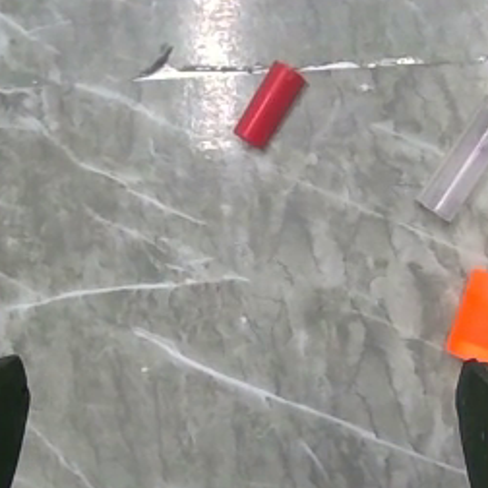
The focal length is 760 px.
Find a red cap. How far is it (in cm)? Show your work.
Location: (281, 86)
Opposite edges: (247, 143), (292, 68)
Size in pixels = √((292 - 247)² + (143 - 68)²) = 87 px
True size ≈ 3.1 cm
Distance from the camera = focal length × true size / size in pixels = 760 × 3.1 / 87 = 27.1 cm
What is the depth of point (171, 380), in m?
0.30
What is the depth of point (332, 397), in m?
0.28
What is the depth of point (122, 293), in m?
0.30
